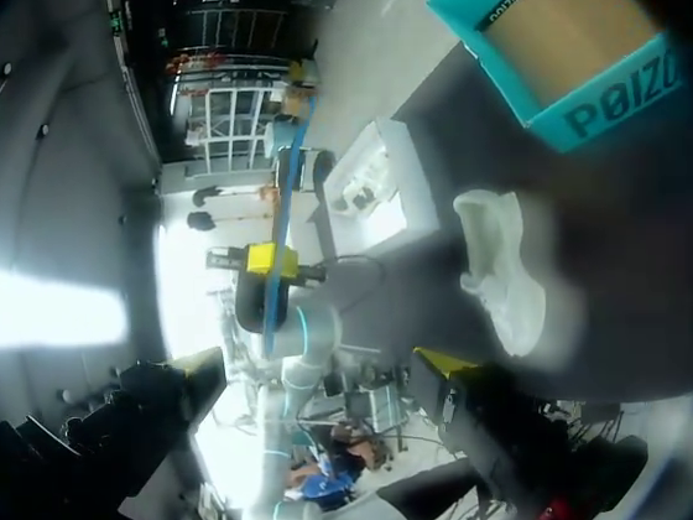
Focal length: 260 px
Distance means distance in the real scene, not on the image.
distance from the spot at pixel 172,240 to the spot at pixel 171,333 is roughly 1.69 meters
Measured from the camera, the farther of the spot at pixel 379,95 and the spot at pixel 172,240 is the spot at pixel 172,240.
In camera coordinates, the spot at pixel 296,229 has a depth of 1.24 meters.
